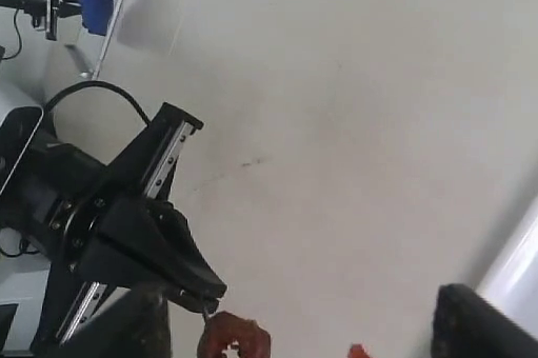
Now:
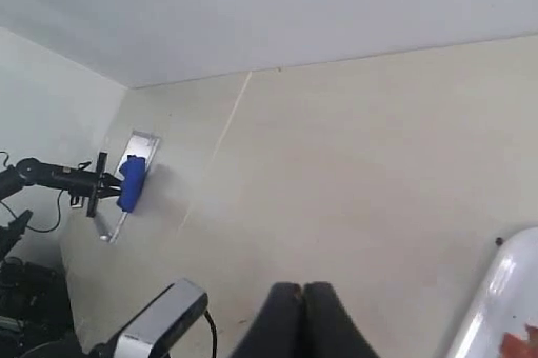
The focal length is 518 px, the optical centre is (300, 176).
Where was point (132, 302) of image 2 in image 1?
[121, 143]
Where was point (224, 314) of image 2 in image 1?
[225, 154]
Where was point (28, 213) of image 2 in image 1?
[0, 49]
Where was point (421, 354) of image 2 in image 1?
[488, 199]
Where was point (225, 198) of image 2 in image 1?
[218, 19]
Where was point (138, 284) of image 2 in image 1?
[126, 124]
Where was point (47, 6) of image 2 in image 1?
out of view
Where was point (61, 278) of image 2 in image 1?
[47, 119]
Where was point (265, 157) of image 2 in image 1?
out of view
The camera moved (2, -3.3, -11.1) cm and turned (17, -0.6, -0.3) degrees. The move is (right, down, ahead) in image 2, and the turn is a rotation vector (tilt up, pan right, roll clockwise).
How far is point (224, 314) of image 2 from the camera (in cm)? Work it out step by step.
In image 1: (225, 154)
Lens distortion: small
Without the rotation = (225, 154) rotated by (-17, 0.6, 0.3) degrees = (228, 310)
Shift in x = 228 − 224 = 4 px, too small to triangulate
Estimated depth ≈ 68.1 cm
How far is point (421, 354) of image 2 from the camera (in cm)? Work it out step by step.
In image 1: (488, 199)
Lens distortion: small
Without the rotation = (488, 199) rotated by (-17, 0.6, 0.3) degrees = (505, 361)
Shift in x = 505 − 421 = 84 px
Pixels from centre = 505 − 300 = 205 px
Depth = (focal length × move right − pixels from centre × move ahead) ÷ shift = (518 × 2 − 205 × (-11.1)) ÷ 84 = (1036 − (-2275.5)) ÷ 84 = 3311.5 ÷ 84 = 39.4 cm
